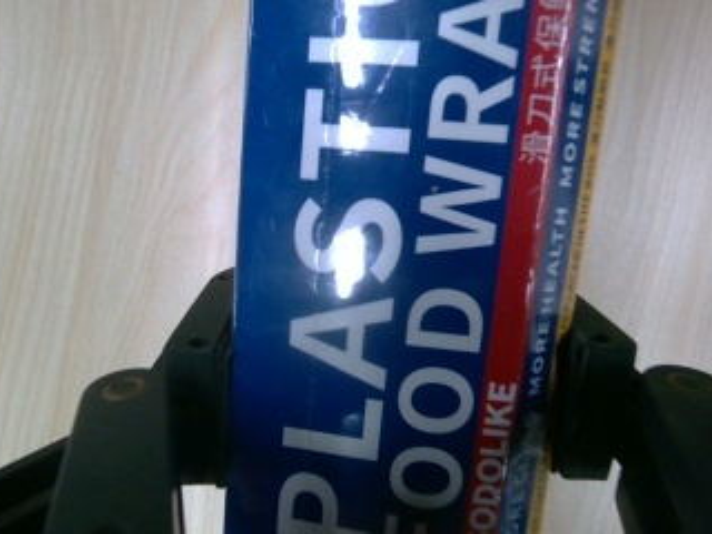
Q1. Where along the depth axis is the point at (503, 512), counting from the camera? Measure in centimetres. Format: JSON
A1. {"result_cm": 7.0}

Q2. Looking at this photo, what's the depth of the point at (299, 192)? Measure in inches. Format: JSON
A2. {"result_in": 2.4}

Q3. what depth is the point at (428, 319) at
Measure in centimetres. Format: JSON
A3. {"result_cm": 6.3}

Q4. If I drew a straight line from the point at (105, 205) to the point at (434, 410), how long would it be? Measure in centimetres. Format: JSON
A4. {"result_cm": 18.2}

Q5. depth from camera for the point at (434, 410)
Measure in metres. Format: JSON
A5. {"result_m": 0.066}

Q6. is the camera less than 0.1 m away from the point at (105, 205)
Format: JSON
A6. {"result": false}

